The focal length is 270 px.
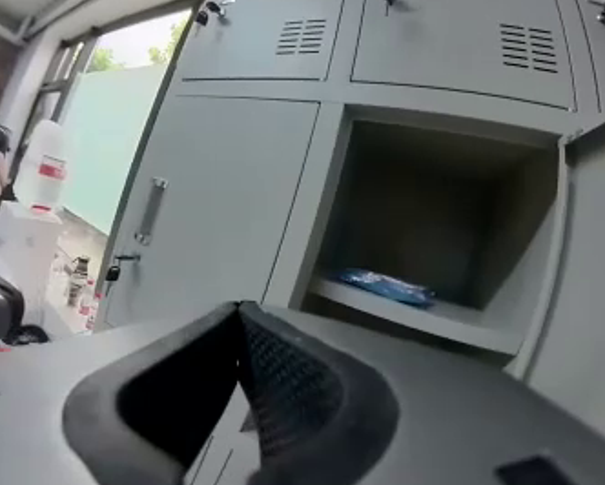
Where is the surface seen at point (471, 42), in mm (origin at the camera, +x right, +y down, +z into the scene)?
(210, -212, 251)

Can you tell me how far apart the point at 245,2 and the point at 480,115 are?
1.328ft

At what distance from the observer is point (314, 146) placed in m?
0.309

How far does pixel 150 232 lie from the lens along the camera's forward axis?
38.4cm

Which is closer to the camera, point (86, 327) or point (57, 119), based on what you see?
point (86, 327)

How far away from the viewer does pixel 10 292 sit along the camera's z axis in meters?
0.086

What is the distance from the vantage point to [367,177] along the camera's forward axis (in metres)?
0.681

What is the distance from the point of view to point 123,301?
0.399 meters

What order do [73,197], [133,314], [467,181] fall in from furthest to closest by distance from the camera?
1. [73,197]
2. [467,181]
3. [133,314]

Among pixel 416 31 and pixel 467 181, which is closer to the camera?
pixel 416 31

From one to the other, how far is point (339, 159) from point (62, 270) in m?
1.897

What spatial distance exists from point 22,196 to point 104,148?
0.835 metres

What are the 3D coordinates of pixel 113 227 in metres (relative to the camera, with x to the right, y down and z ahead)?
(-1.139, -0.042, 1.452)

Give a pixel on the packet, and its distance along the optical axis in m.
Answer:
(392, 287), 0.354 m

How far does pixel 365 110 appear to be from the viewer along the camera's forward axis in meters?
0.299

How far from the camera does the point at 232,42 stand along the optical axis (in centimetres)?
34.9

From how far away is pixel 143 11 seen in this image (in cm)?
151.8

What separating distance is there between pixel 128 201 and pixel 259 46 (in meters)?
0.337
